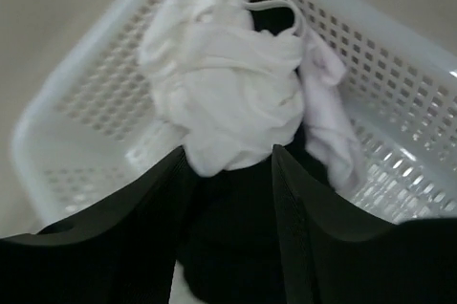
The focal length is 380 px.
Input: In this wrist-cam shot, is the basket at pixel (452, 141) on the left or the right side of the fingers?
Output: Right.
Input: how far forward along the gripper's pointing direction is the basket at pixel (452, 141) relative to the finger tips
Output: 5.7 centimeters.
